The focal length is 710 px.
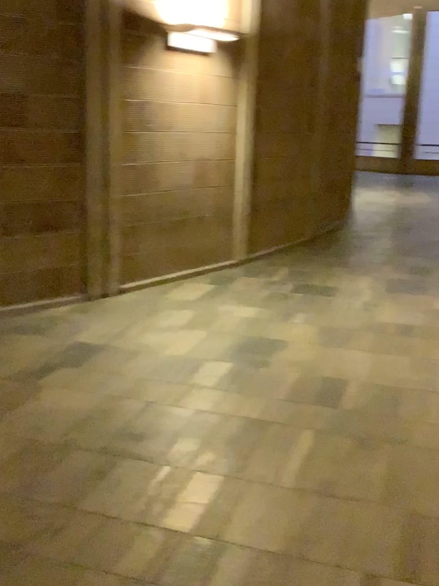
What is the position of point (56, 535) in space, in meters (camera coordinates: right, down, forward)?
(-0.57, 0.85, 2.52)

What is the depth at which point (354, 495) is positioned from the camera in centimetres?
287

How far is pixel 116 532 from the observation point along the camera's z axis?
2.55 metres

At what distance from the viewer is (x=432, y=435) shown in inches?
137

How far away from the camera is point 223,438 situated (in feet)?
11.0

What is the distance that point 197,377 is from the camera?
413 centimetres

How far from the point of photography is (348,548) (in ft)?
8.24

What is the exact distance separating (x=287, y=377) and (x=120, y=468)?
143cm

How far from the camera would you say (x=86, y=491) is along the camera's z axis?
2821mm

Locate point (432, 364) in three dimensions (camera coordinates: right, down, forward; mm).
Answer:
(1324, 445, 4509)

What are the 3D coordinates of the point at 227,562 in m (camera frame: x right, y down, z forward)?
(0.03, 0.90, 2.41)

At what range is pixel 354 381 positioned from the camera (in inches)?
164

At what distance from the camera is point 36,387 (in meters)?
3.89
